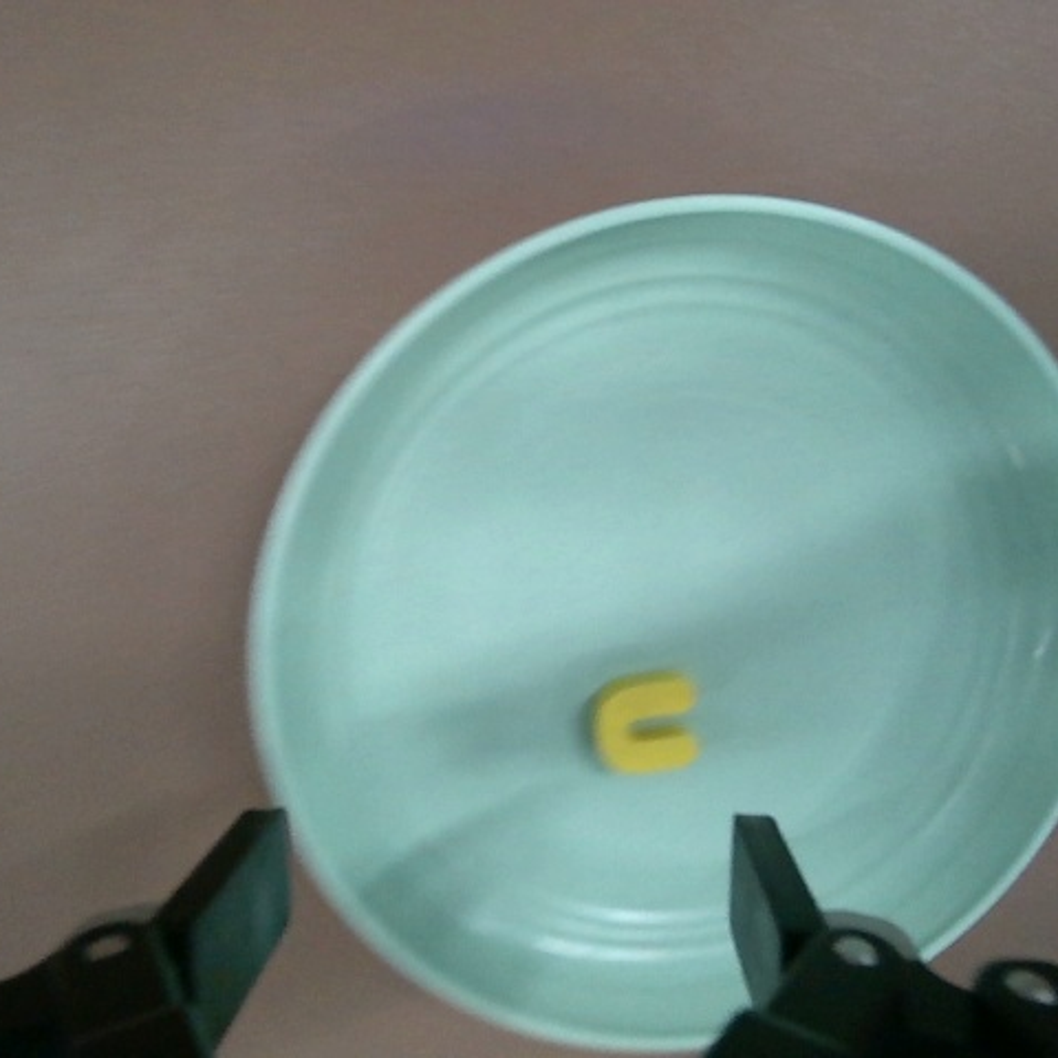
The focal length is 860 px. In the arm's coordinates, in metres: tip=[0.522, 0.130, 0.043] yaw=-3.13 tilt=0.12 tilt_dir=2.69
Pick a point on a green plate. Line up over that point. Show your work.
Green plate: pixel (743, 422)
Going straight down, the gripper lands at: (505, 746)
Gap right in the image ≈ 0.057 m
Gap up in the image ≈ 0.078 m
Image right, in the arm's axes = (cos(yaw), sin(yaw)) = (cos(-3.13), sin(-3.13)) = (-1.000, -0.012)
Image up, in the arm's axes = (-sin(yaw), cos(yaw)) = (0.012, -1.000)
Move = gap right · image right + gap up · image up = 0.057 · (-1.000, -0.012) + 0.078 · (0.012, -1.000) = (-0.056, -0.079) m
Target = tip + move = (0.522, 0.130) + (-0.056, -0.079) = (0.466, 0.051) m
Length of the move = √((-0.056)² + (-0.079)²) = 0.097 m
Lined up before moving (within 0.02 m)? 0.097 ≥ 0.02, so no
